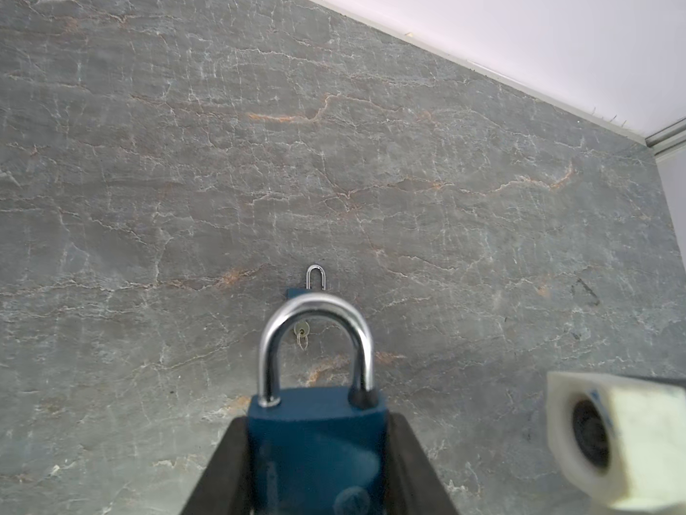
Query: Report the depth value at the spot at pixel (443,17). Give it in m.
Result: 0.476m.
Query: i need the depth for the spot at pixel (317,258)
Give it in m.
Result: 0.329m.
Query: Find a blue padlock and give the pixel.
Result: (315,463)
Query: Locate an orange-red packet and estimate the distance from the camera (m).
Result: Not in frame.
